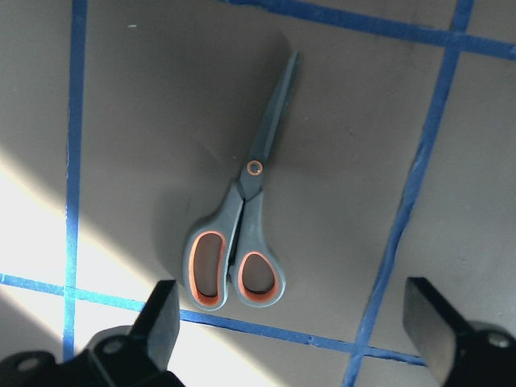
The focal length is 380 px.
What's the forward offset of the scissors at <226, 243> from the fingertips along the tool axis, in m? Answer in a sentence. Along the tool axis, the scissors at <226, 243> sit beyond the tool tip by 0.11 metres.
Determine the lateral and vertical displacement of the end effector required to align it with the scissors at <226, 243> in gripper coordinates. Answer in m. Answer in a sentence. It's 0.04 metres left and 0.02 metres down in the gripper's frame.
